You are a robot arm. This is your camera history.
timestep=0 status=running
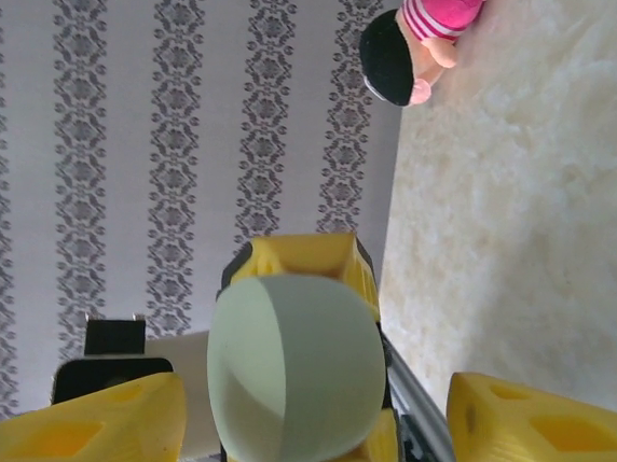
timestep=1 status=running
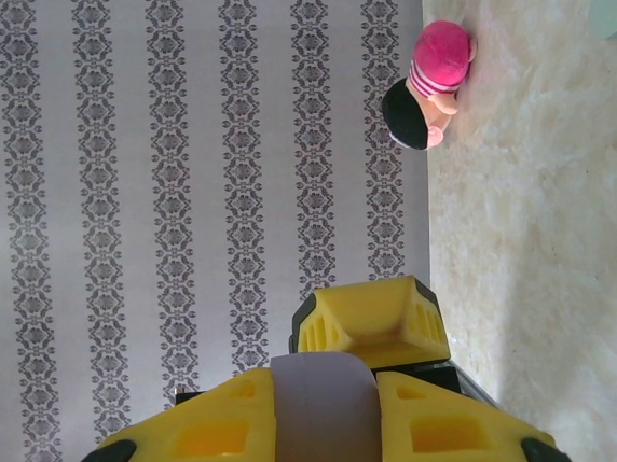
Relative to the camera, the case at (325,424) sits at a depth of 7 cm.
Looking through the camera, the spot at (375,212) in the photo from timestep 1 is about 81 cm away.
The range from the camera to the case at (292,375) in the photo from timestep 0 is 8 cm.
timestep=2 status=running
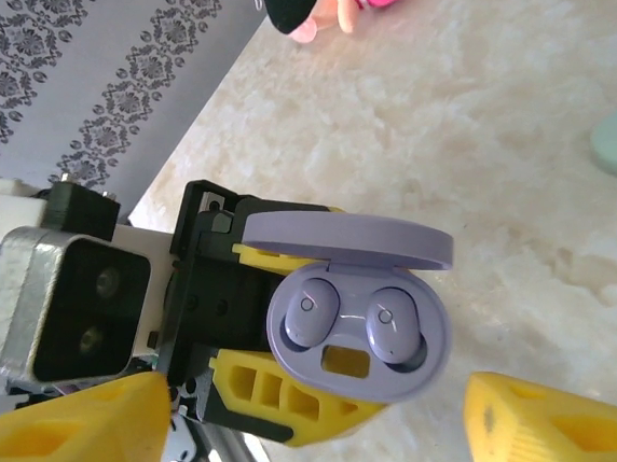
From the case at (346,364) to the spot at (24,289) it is 9 cm.
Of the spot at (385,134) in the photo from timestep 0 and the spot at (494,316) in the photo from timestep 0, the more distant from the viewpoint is the spot at (385,134) in the photo from timestep 0.
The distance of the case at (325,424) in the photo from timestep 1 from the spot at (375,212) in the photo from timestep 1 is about 75 cm.
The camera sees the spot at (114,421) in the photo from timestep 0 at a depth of 7 cm.
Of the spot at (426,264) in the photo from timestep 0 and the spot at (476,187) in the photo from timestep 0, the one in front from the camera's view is the spot at (476,187) in the photo from timestep 0.
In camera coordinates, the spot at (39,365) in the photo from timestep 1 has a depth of 81 cm.
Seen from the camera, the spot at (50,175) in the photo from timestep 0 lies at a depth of 63 cm.
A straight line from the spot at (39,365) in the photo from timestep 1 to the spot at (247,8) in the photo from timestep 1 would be 79 cm long.
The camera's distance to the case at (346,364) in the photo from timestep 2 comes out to 13 cm.
